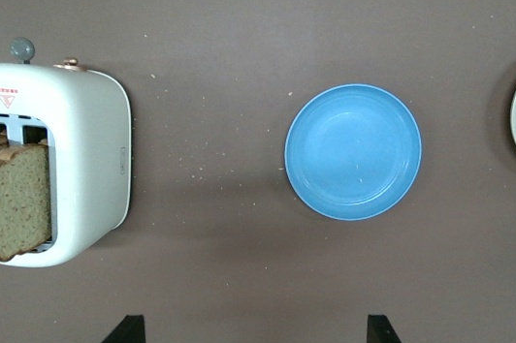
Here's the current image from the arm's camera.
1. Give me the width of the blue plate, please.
19.7 cm.
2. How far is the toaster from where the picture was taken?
39.0 cm.
